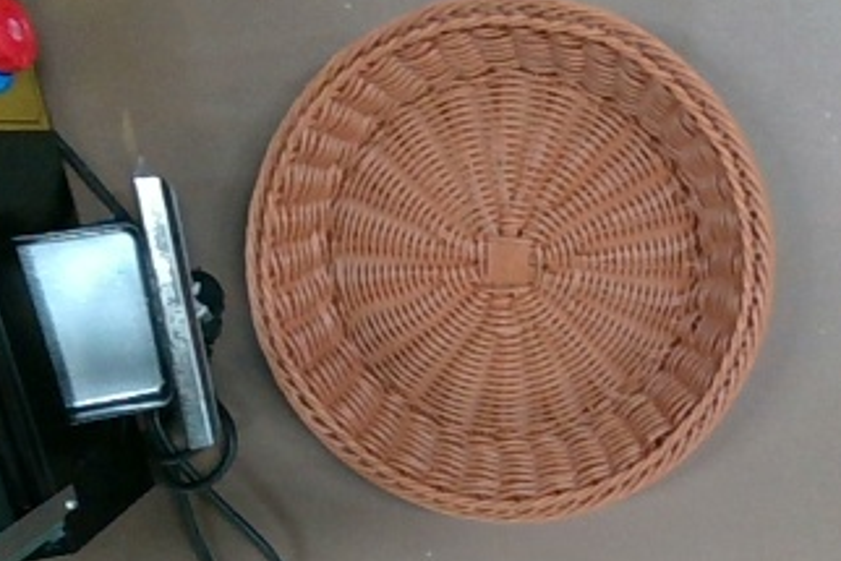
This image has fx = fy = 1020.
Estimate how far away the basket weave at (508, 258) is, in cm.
56.1
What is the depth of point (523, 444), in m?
0.620
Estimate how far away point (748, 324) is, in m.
0.556
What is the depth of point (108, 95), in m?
0.605
